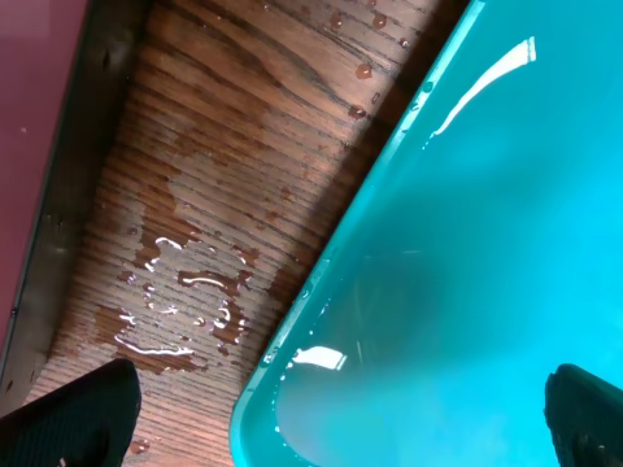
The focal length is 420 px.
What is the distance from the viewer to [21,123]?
0.391ft

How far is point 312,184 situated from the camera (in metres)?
0.127

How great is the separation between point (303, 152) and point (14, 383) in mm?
97

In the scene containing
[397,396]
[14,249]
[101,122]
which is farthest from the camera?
[397,396]

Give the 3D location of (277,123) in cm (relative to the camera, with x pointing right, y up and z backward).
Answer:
(-0.9, 3.1, -12.0)

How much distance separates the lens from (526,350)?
14.6cm

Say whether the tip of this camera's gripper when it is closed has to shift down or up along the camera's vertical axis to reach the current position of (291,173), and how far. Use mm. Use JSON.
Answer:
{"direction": "up", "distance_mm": 52}

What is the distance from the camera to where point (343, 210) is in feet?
0.424

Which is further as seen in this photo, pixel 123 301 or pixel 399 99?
pixel 123 301

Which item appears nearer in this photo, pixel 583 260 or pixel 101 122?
pixel 101 122

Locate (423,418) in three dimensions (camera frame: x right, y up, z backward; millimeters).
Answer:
(43, -71, -158)

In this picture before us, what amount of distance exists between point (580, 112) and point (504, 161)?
0.083ft

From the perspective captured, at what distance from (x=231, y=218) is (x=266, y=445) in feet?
0.279

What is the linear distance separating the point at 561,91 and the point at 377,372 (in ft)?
0.355

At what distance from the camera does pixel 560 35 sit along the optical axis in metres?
0.108

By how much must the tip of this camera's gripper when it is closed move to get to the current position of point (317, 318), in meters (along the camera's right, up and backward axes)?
(-0.004, 0.006, -0.046)

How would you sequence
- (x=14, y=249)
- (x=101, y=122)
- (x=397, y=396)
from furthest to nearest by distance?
1. (x=397, y=396)
2. (x=14, y=249)
3. (x=101, y=122)

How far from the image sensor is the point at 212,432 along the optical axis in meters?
0.162

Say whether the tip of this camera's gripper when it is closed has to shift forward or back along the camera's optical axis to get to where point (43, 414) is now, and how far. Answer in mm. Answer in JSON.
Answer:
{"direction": "back", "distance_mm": 25}

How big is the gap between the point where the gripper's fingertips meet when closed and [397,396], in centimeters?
7.0

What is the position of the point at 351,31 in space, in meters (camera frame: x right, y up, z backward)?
(0.011, 0.054, -0.111)

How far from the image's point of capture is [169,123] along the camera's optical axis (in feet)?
0.396

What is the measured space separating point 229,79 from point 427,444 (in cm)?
15.0

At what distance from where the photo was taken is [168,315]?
0.143 meters

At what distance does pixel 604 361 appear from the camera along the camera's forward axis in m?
0.148

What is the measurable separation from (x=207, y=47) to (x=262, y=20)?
0.016 meters

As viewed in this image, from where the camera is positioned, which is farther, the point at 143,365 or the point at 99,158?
the point at 143,365
